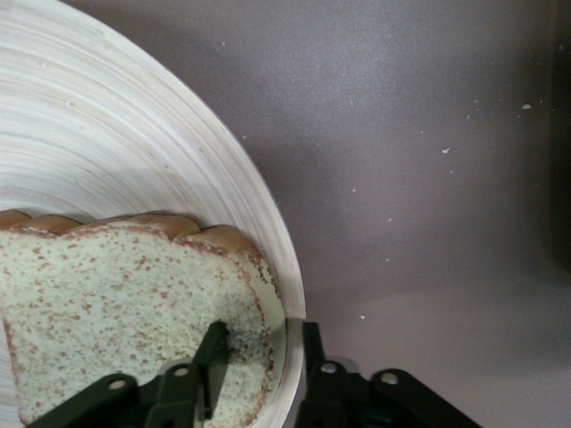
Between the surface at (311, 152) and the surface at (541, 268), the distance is 16.0 centimetres.
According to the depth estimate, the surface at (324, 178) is 19.2 centimetres from the camera.
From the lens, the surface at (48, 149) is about 16.0 centimetres away.
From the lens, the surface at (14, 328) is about 17.2 centimetres away.
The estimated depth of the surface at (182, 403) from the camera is 9.3 centimetres.
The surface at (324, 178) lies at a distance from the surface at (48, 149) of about 13.7 centimetres.
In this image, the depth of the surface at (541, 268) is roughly 21.1 centimetres.
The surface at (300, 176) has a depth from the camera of 19.1 centimetres.
